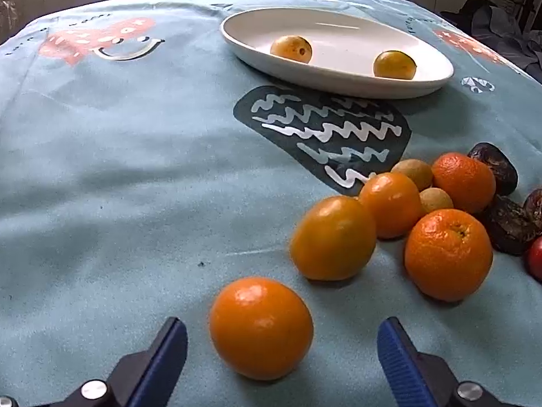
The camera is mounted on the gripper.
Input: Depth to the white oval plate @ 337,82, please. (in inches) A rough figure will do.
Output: approx. 10 inches
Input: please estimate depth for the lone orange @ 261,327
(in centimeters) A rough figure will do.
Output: approx. 11 centimeters
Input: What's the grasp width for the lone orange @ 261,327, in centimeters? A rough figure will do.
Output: approx. 4 centimeters
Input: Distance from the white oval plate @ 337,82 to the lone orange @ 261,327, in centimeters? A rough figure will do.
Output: approx. 21 centimeters
